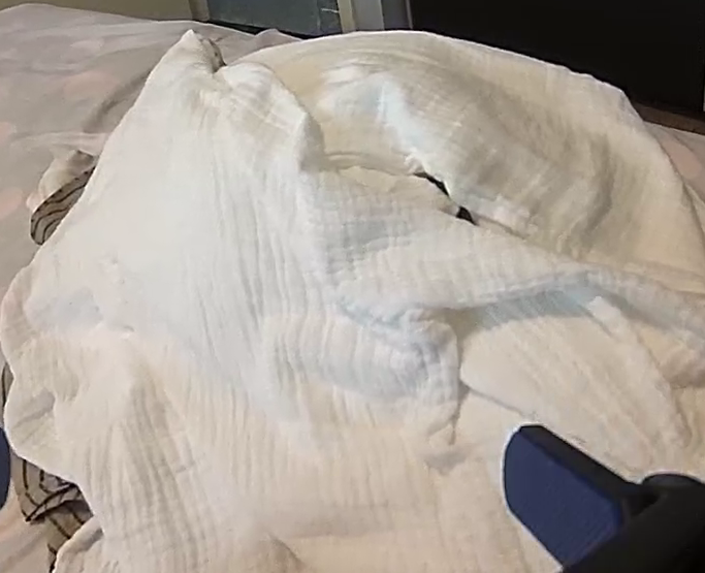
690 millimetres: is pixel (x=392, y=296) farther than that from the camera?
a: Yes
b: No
b: No
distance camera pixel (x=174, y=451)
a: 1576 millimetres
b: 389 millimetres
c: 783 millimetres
b: 389 millimetres
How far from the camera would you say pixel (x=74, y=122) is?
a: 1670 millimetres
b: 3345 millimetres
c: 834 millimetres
c: 834 millimetres
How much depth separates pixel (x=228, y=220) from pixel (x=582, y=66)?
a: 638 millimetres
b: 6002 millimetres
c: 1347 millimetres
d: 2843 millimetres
c: 1347 millimetres
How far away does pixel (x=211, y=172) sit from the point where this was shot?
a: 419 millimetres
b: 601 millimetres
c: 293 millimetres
a: 419 millimetres
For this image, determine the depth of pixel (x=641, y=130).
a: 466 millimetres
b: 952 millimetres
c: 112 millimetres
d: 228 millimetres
a: 466 millimetres
